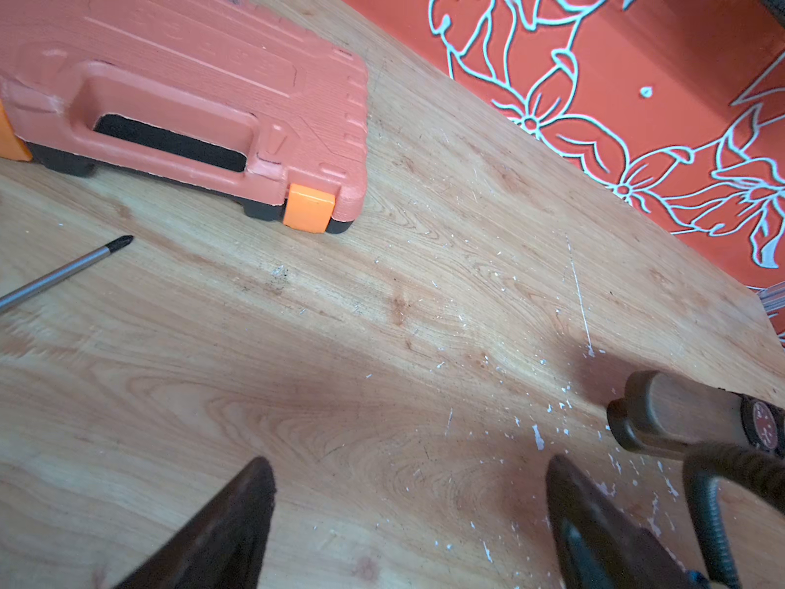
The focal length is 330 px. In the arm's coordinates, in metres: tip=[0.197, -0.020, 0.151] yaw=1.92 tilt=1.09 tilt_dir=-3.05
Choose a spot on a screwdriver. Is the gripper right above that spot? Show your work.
Screwdriver: at (32, 285)
Spot straight below the gripper: (308, 488)
Error right in the image: about -0.166 m
Error up in the image: about 0.089 m
Image right, in the arm's axes = (cos(yaw), sin(yaw)) = (cos(1.92), sin(1.92)) = (-0.342, 0.940)
Image up, in the arm's axes = (-sin(yaw), cos(yaw)) = (-0.940, -0.342)
Move = error right * image right + error up * image up = -0.166 * (-0.342, 0.940) + 0.089 * (-0.940, -0.342) = (-0.027, -0.186) m
New position = tip + move = (0.197, -0.020) + (-0.027, -0.186) = (0.170, -0.206) m
Distance to move = sqrt((-0.027)^2 + (-0.186)^2) = 0.188 m
Lined up (within 0.02 m)? 0.188 >= 0.02, so no
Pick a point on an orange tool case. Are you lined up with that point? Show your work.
Orange tool case: at (160, 92)
Spot straight below the gripper: (308, 488)
Error right in the image: about -0.137 m
Error up in the image: about 0.201 m
Image right, in the arm's axes = (cos(yaw), sin(yaw)) = (cos(1.92), sin(1.92)) = (-0.342, 0.940)
Image up, in the arm's axes = (-sin(yaw), cos(yaw)) = (-0.940, -0.342)
Move = error right * image right + error up * image up = -0.137 * (-0.342, 0.940) + 0.201 * (-0.940, -0.342) = (-0.142, -0.198) m
New position = tip + move = (0.197, -0.020) + (-0.142, -0.198) = (0.055, -0.218) m
Distance to move = sqrt((-0.142)^2 + (-0.198)^2) = 0.244 m
Lined up (within 0.02 m)? 0.244 >= 0.02, so no
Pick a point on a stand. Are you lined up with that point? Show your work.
Stand: at (685, 413)
Spot straight below the gripper: (308, 488)
Error right in the image: about 0.280 m
Error up in the image: about 0.050 m
Image right, in the arm's axes = (cos(yaw), sin(yaw)) = (cos(1.92), sin(1.92)) = (-0.342, 0.940)
Image up, in the arm's axes = (-sin(yaw), cos(yaw)) = (-0.940, -0.342)
Move = error right * image right + error up * image up = 0.280 * (-0.342, 0.940) + 0.050 * (-0.940, -0.342) = (-0.143, 0.246) m
New position = tip + move = (0.197, -0.020) + (-0.143, 0.246) = (0.054, 0.226) m
Distance to move = sqrt((-0.143)^2 + 0.246^2) = 0.285 m
Lined up (within 0.02 m)? 0.285 >= 0.02, so no
